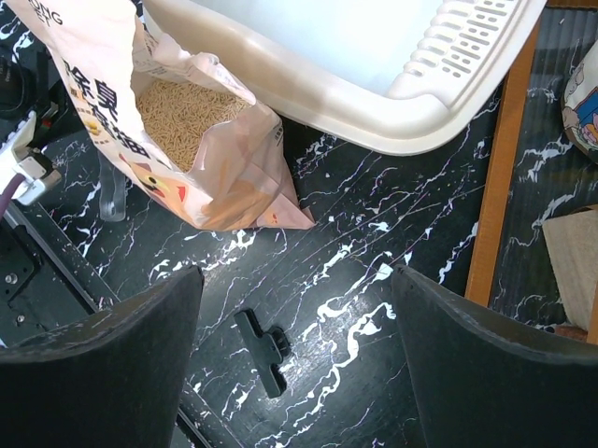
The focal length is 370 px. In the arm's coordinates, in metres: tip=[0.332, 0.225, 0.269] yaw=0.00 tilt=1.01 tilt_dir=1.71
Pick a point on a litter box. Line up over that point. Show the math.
Litter box: at (320, 75)
Where the gripper would land: (351, 274)
Gap right in the picture: about -0.010 m
Gap up in the picture: about 0.159 m
Picture right, in the arm's axes = (cos(yaw), sin(yaw)) = (cos(0.00), sin(0.00)) = (1.000, 0.000)
Picture up, in the arm's axes = (-sin(yaw), cos(yaw)) = (0.000, 1.000)
Move = gap right * picture right + gap up * picture up = -0.010 * (1.000, 0.000) + 0.159 * (0.000, 1.000) = (-0.010, 0.159) m
Target = tip + move = (0.332, 0.225) + (-0.010, 0.159) = (0.322, 0.384) m
Length of the move = sqrt((-0.010)^2 + 0.159^2) = 0.159 m
Lined up to begin with (within 0.02 m)? 0.159 >= 0.02, so no
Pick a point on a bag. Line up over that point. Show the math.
Bag: at (204, 154)
Where the gripper would land: (351, 274)
Gap right in the picture: about -0.066 m
Gap up in the picture: about 0.069 m
Picture right, in the arm's axes = (cos(yaw), sin(yaw)) = (cos(0.00), sin(0.00)) = (1.000, 0.000)
Picture up, in the arm's axes = (-sin(yaw), cos(yaw)) = (0.000, 1.000)
Move = gap right * picture right + gap up * picture up = -0.066 * (1.000, 0.000) + 0.069 * (0.000, 1.000) = (-0.066, 0.069) m
Target = tip + move = (0.332, 0.225) + (-0.066, 0.069) = (0.266, 0.294) m
Length of the move = sqrt((-0.066)^2 + 0.069^2) = 0.095 m
Lined up to begin with (within 0.02 m)? 0.095 >= 0.02, so no
